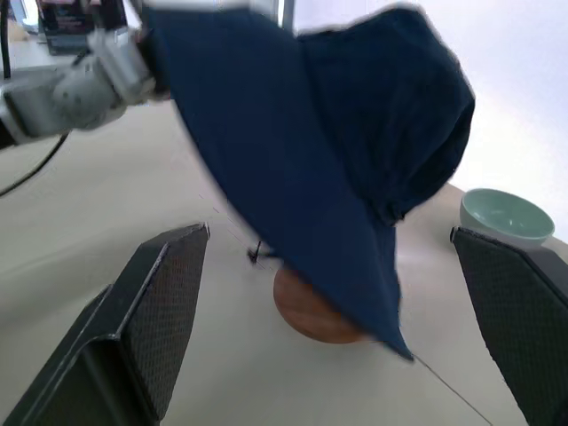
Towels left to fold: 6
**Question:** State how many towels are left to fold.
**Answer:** There are 6 towels left to fold.

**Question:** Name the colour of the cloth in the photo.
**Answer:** Dark navy blue

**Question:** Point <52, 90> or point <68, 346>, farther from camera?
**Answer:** Point <52, 90>

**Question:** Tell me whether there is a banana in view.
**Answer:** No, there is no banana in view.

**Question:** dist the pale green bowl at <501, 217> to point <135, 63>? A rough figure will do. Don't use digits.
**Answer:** Five hundred fifty-five millimetres

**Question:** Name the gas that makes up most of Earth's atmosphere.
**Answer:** Nitrogen

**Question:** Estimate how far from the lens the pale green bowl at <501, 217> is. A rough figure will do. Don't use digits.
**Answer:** Five hundred forty-seven millimetres

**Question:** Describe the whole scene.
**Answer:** A dark blue cloth hangs in the air above a pale surface, with another robot arm reaching in from the left. A round brown object sits partly hidden behind the cloth, and a pale green bowl is on the right. Two dark gripper fingers frame the bottom of the view.

